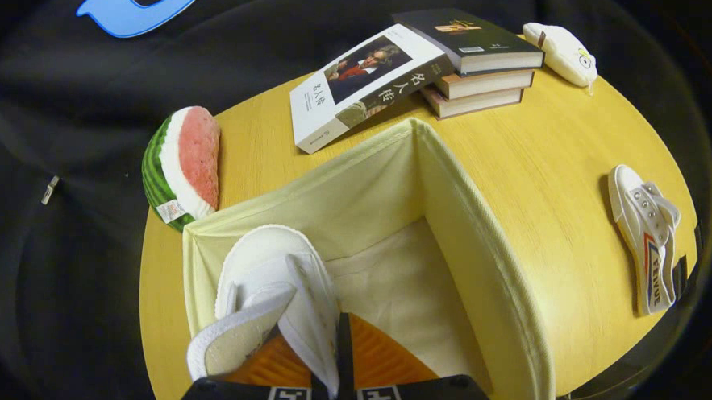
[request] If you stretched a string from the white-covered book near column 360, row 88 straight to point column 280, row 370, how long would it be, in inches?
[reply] about 14.6 in
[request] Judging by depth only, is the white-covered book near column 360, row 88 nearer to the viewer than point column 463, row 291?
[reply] no
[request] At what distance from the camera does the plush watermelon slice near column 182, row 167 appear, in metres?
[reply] about 0.344 m
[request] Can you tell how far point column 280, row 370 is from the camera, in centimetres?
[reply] about 7.6 cm
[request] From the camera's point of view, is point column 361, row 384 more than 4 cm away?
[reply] yes
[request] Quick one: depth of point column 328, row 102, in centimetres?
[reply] about 37.4 cm
